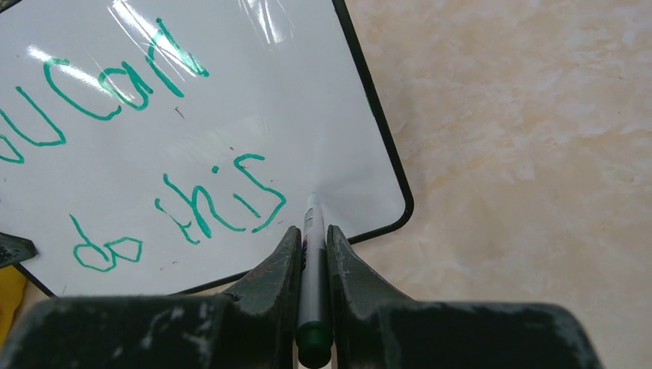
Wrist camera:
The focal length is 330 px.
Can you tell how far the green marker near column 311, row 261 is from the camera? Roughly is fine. 0.12 m.
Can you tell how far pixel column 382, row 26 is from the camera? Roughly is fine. 0.35 m.
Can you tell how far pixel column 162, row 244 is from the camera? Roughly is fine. 0.24 m.
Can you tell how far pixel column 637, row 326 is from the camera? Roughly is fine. 0.19 m.
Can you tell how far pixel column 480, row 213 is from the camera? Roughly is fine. 0.24 m.
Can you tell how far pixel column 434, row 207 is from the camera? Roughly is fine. 0.25 m.
